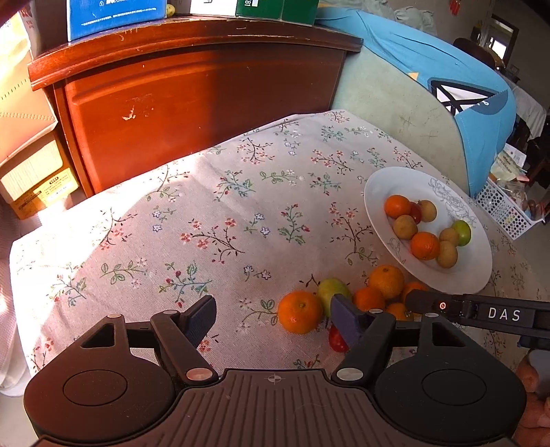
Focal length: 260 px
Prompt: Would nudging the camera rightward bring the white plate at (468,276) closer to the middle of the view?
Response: yes

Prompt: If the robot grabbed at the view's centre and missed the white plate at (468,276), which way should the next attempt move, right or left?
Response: right

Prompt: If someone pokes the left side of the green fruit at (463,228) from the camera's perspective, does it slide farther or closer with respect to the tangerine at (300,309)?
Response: farther

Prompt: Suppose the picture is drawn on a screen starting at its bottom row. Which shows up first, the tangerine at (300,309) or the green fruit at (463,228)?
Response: the tangerine

